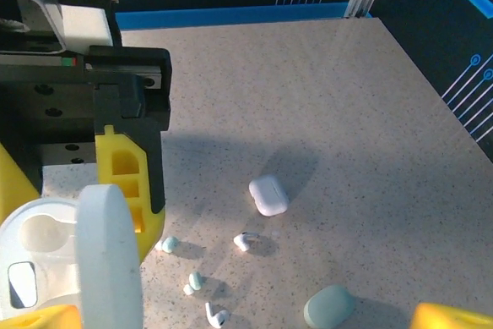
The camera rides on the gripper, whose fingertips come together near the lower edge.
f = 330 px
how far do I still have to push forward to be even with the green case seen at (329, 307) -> 21.4 centimetres
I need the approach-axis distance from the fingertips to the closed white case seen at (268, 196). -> 33.4 centimetres
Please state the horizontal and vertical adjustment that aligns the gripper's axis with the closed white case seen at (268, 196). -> 3.3 centimetres to the right, 12.3 centimetres down
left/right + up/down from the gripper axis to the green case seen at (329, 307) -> 9.9 centimetres to the right, 20.4 centimetres down
